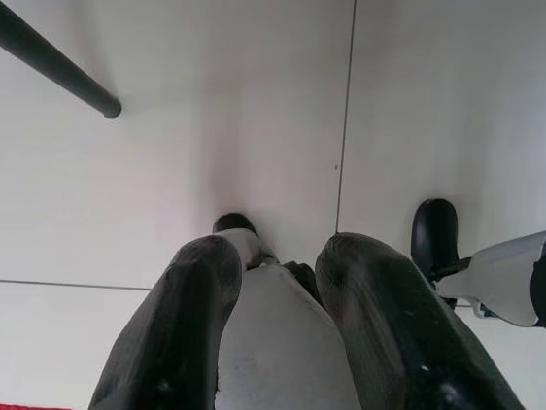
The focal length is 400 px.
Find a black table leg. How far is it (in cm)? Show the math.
Location: (25, 51)
Opposite edges: (23, 62), (41, 35)
Size in pixels = sqrt((41 - 23)^2 + (62 - 35)^2) = 32 px
Real size ≈ 3.1 cm
Depth = focal length * real size / size in pixels = 400 * 3.1 / 32 = 38.8 cm
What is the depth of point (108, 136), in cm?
63.2
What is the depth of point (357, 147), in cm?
64.2
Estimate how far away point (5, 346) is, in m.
0.684
